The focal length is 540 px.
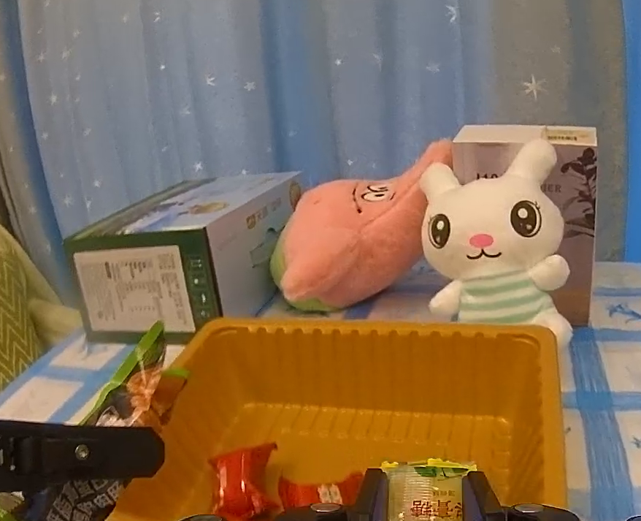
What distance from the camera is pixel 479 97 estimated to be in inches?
27.72

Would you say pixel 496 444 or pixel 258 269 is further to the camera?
pixel 258 269

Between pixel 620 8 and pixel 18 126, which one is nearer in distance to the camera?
pixel 620 8

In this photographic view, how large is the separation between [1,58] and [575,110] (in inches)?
53.23

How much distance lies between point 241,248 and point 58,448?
45.2 centimetres

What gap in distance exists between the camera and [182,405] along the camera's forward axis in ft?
1.254

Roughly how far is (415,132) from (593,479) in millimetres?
595

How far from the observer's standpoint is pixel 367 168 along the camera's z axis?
833 mm

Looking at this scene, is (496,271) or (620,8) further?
(620,8)

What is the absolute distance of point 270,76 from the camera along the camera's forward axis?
2.847 ft

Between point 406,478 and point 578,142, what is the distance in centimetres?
41.3

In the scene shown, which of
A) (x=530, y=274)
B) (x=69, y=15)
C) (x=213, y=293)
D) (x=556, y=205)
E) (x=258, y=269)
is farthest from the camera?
(x=69, y=15)

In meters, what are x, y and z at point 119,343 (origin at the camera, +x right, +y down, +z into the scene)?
(-0.236, 0.087, 0.602)

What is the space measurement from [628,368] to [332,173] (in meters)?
0.570

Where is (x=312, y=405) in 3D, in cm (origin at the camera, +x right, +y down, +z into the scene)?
(-0.8, 11.4, 42.4)

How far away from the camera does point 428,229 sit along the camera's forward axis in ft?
1.546

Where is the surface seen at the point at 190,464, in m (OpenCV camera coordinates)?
(-0.098, 0.142, 0.369)

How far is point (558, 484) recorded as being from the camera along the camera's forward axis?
0.232 m

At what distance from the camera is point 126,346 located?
595mm

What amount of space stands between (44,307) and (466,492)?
54.96 inches

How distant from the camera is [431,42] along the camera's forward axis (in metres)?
0.738

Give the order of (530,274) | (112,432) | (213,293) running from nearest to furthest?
1. (112,432)
2. (530,274)
3. (213,293)

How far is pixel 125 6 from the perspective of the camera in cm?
98.2
